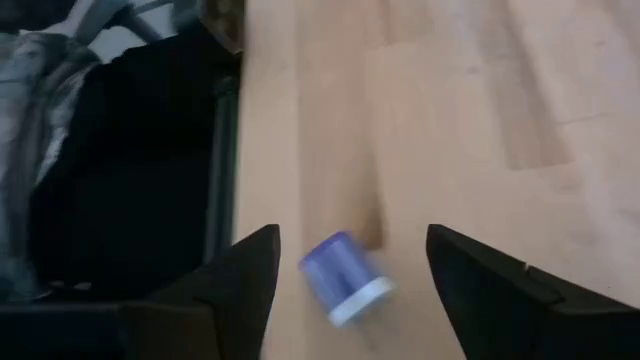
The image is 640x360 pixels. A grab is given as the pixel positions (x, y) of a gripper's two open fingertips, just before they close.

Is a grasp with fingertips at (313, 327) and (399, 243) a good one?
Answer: Yes

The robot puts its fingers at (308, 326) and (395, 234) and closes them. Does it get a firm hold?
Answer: Yes

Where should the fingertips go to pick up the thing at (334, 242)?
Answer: [[313, 307], [391, 246]]

